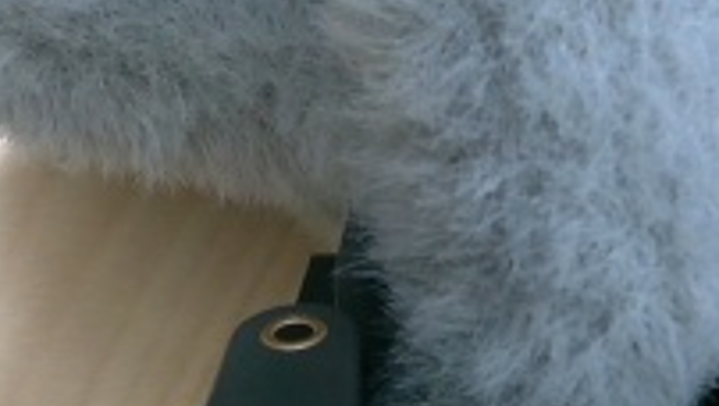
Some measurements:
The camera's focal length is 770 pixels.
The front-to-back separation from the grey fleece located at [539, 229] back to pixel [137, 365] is 8.0 centimeters.
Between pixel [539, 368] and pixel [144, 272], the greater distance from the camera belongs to pixel [144, 272].
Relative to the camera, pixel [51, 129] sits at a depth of 10.0 centimeters.
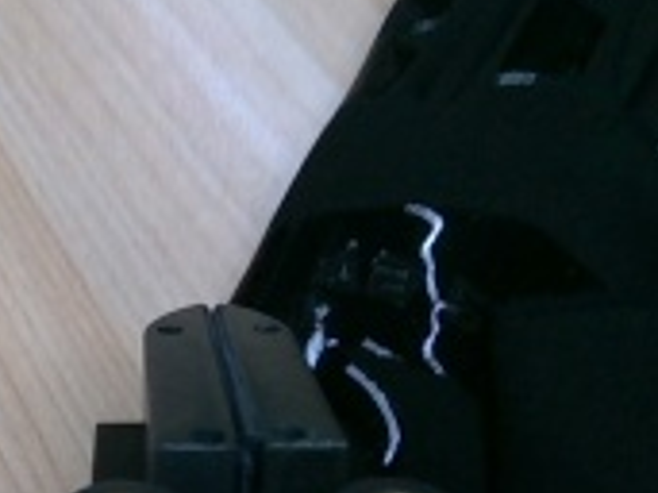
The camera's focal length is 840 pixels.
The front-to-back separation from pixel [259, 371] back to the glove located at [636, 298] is 3.0 centimeters.
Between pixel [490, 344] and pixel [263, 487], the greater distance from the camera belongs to pixel [490, 344].
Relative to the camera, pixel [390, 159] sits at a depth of 11.9 centimeters.
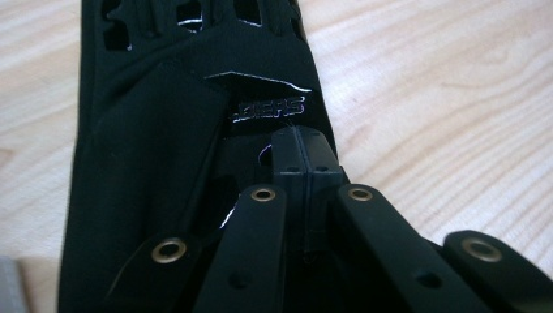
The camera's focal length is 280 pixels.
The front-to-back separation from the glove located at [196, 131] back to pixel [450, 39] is 3.9 centimeters.
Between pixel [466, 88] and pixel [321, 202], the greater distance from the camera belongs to pixel [466, 88].
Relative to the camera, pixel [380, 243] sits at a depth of 5.9 centimeters.
